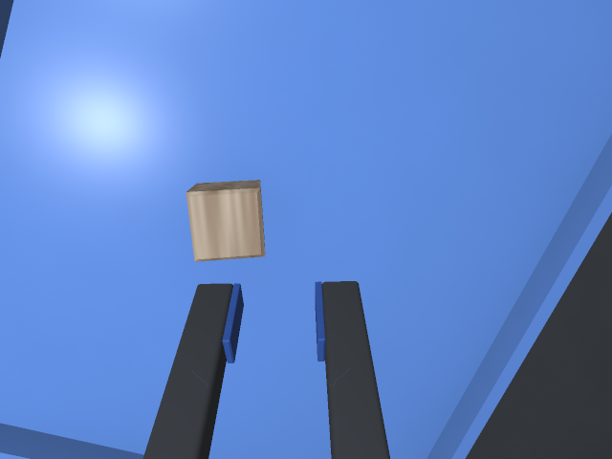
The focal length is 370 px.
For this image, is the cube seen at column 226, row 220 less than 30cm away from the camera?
Yes
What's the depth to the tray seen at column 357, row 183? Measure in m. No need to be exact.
0.16
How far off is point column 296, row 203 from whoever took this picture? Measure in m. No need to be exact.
0.16
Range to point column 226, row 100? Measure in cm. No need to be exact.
15
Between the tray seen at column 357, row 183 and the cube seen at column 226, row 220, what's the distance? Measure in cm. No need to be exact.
6
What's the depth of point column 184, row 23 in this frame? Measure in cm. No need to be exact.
14
